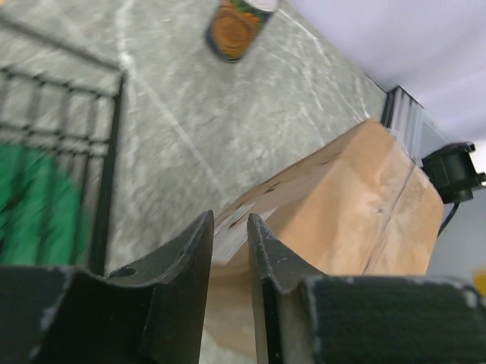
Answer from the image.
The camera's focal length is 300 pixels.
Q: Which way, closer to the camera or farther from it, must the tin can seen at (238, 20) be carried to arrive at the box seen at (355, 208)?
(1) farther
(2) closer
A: 2
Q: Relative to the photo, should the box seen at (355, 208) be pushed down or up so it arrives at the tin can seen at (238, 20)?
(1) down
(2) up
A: 2
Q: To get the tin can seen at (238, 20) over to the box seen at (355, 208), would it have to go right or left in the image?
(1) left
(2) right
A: 2
